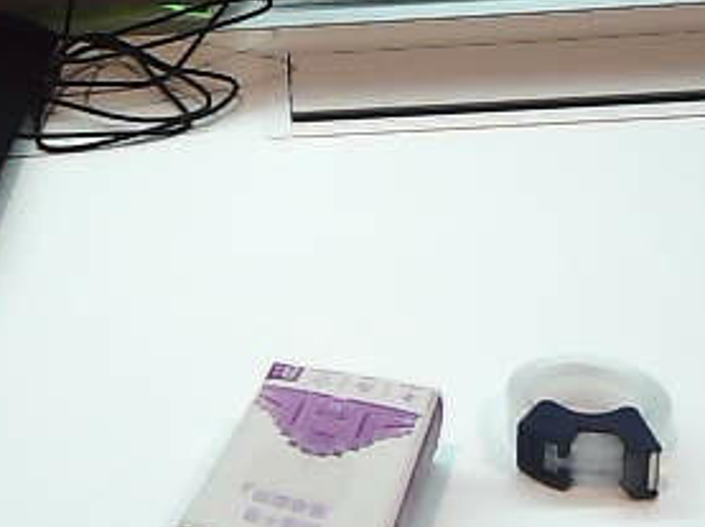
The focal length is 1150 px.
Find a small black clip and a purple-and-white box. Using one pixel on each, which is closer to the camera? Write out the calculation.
Small black clip: pixel (548, 423), depth ≈ 33.9 cm
Purple-and-white box: pixel (293, 520), depth ≈ 29.4 cm
Comparison: 29.4 < 33.9
Closer to the camera: purple-and-white box
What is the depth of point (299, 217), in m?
0.489
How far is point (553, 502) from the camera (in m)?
0.333
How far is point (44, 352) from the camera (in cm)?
41.3
